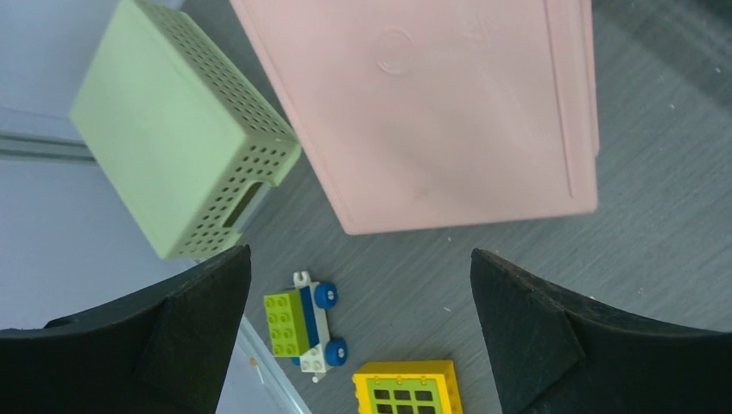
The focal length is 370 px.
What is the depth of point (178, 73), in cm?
40.1
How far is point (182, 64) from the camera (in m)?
0.399
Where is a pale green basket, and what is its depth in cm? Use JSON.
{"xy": [189, 138], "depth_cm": 39.7}
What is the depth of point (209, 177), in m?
0.388
